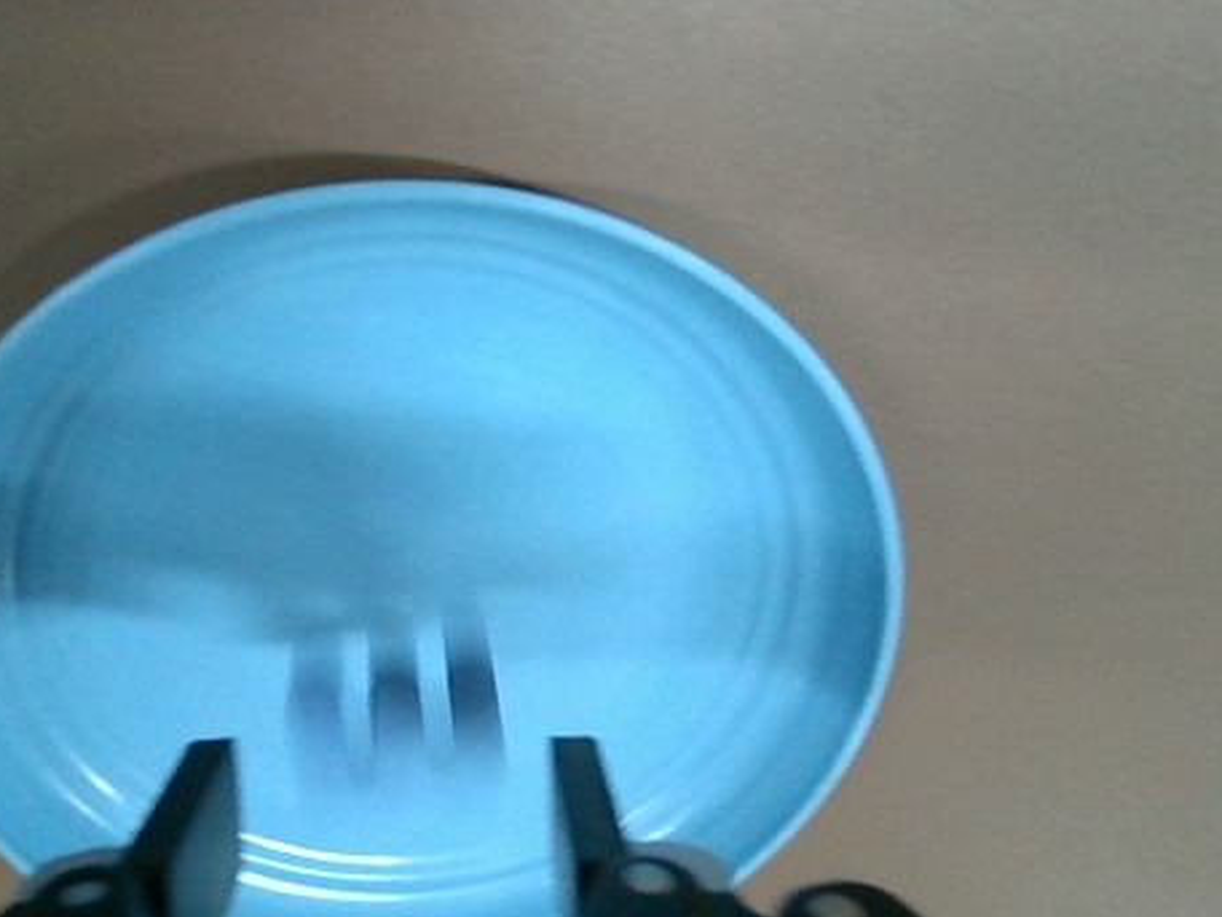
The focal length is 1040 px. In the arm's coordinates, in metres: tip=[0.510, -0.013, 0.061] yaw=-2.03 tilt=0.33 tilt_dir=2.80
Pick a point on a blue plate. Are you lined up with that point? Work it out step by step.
Blue plate: at (387, 483)
Where the gripper would land: (393, 572)
Error right in the picture ≈ 0.000 m
Error up in the picture ≈ 0.021 m
Picture right, in the arm's axes = (cos(yaw), sin(yaw)) = (cos(-2.03), sin(-2.03)) = (-0.443, -0.896)
Picture up, in the arm's axes = (-sin(yaw), cos(yaw)) = (0.896, -0.443)
Move = error right * picture right + error up * picture up = 0.000 * (-0.443, -0.896) + 0.021 * (0.896, -0.443) = (0.019, -0.009) m
New position = tip + move = (0.510, -0.013) + (0.019, -0.009) = (0.529, -0.022) m
Distance to move = sqrt(0.019^2 + (-0.009)^2) = 0.021 m
Lined up (within 0.02 m)? 0.021 >= 0.02, so no
